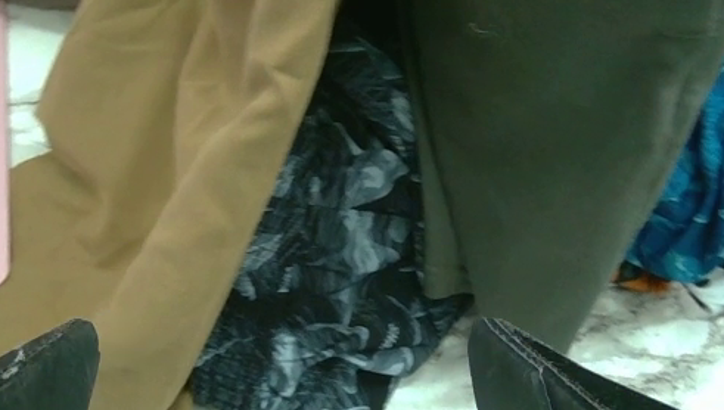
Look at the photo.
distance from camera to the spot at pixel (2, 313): 35.1cm
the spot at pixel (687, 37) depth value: 22.4cm
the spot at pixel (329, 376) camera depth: 34.0cm
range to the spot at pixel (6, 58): 44.9cm
